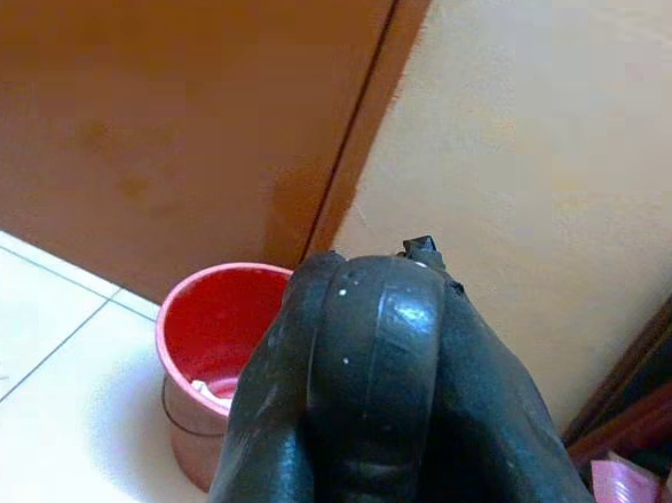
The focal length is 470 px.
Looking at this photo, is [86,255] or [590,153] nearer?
[590,153]

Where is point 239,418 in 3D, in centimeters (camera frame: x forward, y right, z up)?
(6.3, -1.3, -2.3)

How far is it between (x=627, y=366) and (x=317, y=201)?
0.497m

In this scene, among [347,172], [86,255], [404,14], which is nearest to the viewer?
[404,14]

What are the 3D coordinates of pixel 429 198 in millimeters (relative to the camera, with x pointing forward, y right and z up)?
(615, 124, 71)

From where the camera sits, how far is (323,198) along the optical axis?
0.673 meters

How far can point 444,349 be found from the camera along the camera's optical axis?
0.061m

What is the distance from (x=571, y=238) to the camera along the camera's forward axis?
0.584 m

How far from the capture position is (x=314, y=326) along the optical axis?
0.066 m

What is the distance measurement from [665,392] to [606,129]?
354 millimetres

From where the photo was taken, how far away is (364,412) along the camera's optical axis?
0.187ft

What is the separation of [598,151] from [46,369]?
2.974 feet

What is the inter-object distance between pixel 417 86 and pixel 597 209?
26.1cm

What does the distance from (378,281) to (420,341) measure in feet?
0.033

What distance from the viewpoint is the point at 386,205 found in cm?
64.6

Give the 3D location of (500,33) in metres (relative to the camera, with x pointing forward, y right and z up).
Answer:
(0.485, 0.174, 0.231)

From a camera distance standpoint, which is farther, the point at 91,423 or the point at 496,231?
the point at 91,423

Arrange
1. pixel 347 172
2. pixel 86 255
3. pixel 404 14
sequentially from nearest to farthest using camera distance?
pixel 404 14 → pixel 347 172 → pixel 86 255

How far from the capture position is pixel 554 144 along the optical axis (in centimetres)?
52.8

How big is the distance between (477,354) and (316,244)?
2.179ft

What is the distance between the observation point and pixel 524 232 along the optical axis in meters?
0.598

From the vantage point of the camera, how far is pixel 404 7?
49.5 centimetres
